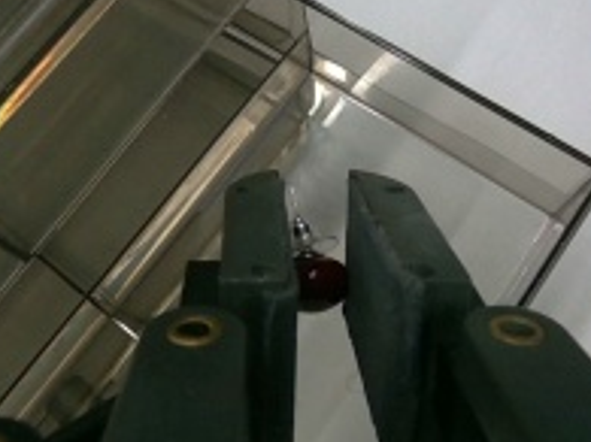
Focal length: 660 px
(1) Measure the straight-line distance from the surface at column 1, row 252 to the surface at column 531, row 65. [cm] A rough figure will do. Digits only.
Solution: 16
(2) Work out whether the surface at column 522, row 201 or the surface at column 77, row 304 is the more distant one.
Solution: surface at column 522, row 201
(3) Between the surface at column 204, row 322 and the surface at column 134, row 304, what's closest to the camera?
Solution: surface at column 204, row 322
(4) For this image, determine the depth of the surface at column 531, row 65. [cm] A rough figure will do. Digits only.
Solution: 20
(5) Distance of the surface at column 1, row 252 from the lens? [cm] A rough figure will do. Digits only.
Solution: 11
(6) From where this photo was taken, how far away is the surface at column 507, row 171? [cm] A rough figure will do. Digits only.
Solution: 19
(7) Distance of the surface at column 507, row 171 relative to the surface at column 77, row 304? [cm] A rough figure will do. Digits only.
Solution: 12
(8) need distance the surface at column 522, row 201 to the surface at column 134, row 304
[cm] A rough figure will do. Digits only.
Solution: 11
